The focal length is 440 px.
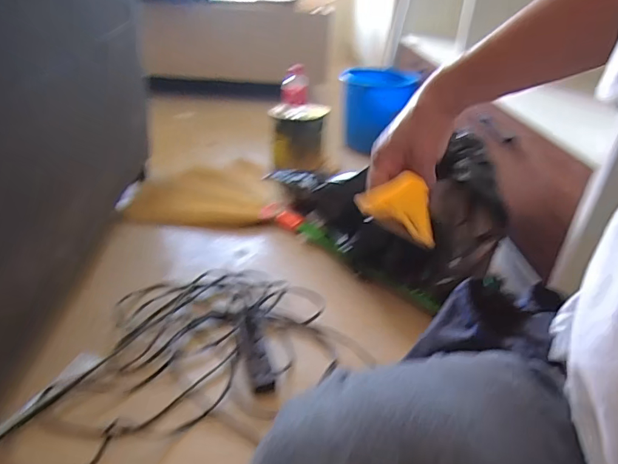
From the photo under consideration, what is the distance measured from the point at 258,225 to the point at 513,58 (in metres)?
0.746

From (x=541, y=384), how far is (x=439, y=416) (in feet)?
0.519

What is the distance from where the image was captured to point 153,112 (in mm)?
1632

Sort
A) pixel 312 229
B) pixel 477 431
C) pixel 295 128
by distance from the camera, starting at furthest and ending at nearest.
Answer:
1. pixel 295 128
2. pixel 312 229
3. pixel 477 431

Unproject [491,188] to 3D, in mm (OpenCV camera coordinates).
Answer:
(303, -72, 728)

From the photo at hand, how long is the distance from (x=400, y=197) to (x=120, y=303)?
607 millimetres

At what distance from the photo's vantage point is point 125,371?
2.181 feet

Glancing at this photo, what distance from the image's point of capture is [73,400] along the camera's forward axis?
23.96 inches

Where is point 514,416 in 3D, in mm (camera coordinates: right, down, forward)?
(143, 129, 305)

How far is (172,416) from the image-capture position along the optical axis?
59.8 centimetres

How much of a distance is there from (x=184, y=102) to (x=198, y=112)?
0.061 metres

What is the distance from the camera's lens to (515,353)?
38.8 cm

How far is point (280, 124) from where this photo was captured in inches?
46.43

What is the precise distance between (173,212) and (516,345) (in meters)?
0.826

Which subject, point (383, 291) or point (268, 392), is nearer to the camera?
point (268, 392)

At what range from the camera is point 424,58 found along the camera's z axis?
148.1cm

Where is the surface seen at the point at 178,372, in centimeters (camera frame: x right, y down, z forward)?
(-20.3, 21.8, 67.8)

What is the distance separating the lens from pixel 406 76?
4.625ft

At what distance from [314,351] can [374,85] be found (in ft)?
3.011

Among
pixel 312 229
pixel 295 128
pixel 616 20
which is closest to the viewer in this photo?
pixel 616 20

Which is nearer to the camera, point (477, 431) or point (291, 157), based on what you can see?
point (477, 431)

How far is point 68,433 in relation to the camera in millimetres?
572
